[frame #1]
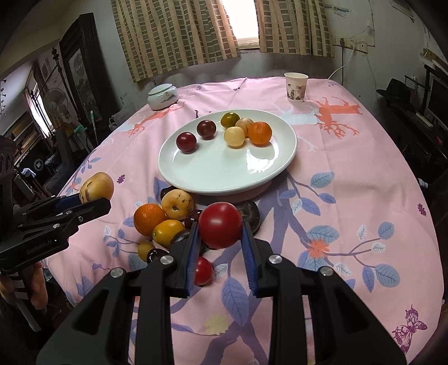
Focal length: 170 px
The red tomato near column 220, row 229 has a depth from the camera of 10.4cm.
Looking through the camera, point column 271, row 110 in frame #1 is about 42.0cm away.
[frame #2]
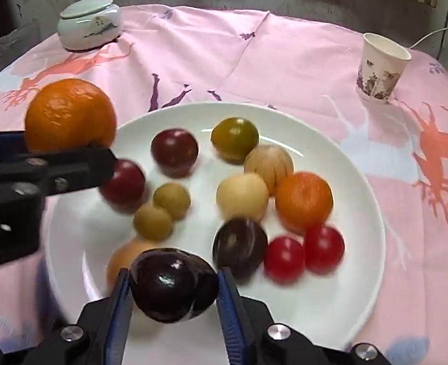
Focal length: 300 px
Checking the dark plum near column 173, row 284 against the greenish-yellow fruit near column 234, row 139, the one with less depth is the dark plum.
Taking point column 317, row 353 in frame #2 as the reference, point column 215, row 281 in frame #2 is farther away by 4.7cm.
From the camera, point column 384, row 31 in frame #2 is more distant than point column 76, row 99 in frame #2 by 76.0cm.
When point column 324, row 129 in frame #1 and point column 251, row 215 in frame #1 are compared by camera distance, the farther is point column 324, row 129 in frame #1.
